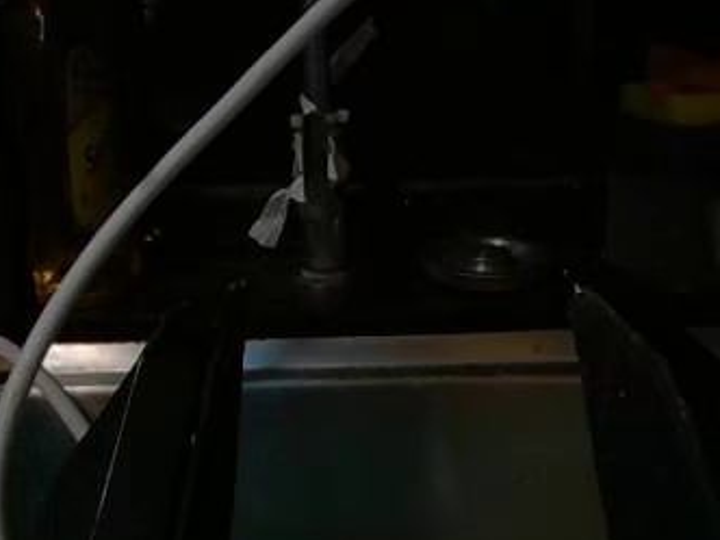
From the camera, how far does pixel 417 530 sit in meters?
0.53

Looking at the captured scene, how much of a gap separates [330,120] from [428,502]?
22.8cm

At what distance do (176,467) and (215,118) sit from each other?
1.157 feet

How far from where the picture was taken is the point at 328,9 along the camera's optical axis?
386 mm

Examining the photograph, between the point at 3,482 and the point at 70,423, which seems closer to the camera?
the point at 3,482

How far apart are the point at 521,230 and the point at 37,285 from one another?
312mm

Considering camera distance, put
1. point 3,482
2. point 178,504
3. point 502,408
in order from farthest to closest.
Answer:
point 502,408, point 3,482, point 178,504

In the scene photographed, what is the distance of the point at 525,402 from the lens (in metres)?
0.50

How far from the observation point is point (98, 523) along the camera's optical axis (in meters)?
0.07

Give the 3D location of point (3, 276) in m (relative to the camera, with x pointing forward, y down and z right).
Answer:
(0.512, 0.003, -0.210)

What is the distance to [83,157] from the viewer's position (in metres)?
0.51

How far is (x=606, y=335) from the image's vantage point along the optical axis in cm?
9.5

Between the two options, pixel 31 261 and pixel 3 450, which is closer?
pixel 3 450

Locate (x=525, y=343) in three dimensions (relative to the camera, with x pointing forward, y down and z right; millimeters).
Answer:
(511, 40, 94)

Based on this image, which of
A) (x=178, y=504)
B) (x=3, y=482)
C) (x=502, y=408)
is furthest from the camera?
(x=502, y=408)

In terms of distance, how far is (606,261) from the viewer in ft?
1.90

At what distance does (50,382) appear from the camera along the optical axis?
0.50 m

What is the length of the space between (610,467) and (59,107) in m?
0.46

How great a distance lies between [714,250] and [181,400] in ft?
1.66

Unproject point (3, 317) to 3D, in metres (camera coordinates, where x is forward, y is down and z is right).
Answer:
(0.516, 0.027, -0.210)

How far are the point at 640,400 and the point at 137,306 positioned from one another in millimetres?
489

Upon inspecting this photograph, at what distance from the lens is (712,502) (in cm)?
7.4

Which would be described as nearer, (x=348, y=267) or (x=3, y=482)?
(x=3, y=482)
